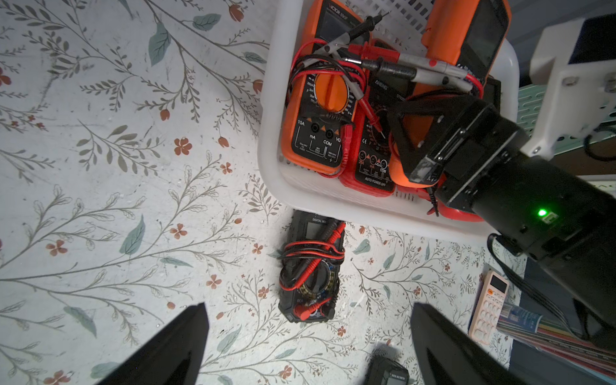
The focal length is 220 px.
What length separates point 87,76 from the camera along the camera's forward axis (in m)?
0.185

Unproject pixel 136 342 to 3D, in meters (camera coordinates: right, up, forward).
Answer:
(-0.162, -0.132, 0.203)

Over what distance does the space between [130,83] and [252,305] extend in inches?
9.59

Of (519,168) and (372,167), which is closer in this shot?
(519,168)

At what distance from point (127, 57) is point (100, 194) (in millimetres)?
118

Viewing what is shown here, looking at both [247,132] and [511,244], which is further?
[247,132]

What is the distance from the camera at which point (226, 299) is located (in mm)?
240

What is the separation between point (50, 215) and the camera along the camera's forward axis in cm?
17.6

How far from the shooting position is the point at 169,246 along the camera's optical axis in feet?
0.702

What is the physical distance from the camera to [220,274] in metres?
0.236

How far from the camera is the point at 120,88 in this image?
0.639 ft

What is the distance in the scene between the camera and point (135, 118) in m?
0.200

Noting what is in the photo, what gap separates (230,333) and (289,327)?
7.2 centimetres

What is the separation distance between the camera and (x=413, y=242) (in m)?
0.379

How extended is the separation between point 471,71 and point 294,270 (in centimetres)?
25.7

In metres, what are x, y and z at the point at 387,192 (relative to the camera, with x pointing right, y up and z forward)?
(0.109, 0.000, 0.300)

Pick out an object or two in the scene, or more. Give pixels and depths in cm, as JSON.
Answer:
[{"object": "orange multimeter", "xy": [467, 34], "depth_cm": 20.3}]

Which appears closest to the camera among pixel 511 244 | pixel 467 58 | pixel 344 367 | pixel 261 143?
pixel 261 143
